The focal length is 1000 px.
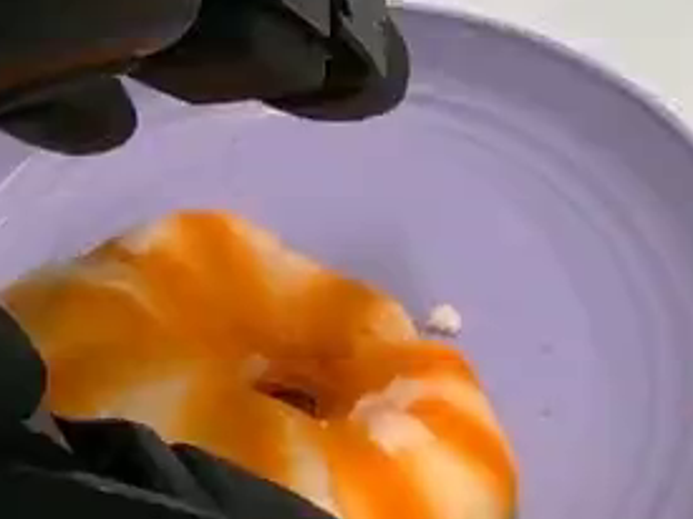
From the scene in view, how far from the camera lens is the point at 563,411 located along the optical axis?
0.210 metres

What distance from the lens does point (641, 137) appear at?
0.235 meters

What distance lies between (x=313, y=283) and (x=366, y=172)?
0.214 feet

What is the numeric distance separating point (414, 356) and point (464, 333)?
0.037 metres

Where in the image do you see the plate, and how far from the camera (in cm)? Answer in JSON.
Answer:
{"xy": [628, 255], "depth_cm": 22.9}

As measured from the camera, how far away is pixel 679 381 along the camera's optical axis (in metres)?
0.207

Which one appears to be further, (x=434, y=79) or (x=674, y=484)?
(x=434, y=79)

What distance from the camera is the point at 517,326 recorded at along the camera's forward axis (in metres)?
0.225

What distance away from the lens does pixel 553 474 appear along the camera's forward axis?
200mm

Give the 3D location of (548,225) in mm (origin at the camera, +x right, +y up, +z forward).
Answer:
(46, 8, 239)

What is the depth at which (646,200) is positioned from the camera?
0.763ft

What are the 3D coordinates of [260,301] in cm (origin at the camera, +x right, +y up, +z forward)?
(-1.6, -0.8, 18.7)

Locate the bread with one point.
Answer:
(278, 409)

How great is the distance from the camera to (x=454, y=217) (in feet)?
0.803

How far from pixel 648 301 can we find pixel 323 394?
7.7 centimetres

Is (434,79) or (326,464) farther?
(434,79)

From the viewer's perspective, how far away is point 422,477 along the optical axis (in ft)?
0.552

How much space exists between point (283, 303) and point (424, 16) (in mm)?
104
